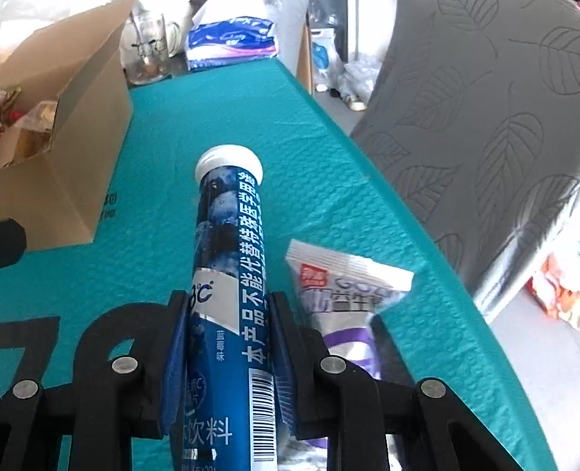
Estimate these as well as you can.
Q1. What depth does the camera see the blue tube located at [228, 276] at in meters?
A1. 0.106m

Q2. Report the depth value at the table located at [181, 145]. Give it in meters.
A2. 0.315m

Q3. what is distance of the spot at pixel [106, 203] to the camera
Give it in meters.
A3. 0.259m

Q4. Along the viewing direction, how far away is the spot at pixel [29, 69] in meters?
A4. 0.303m

Q5. Could you work out the distance between the blue tube located at [228, 276] and the table located at [181, 145] in meters?
A5. 0.249m

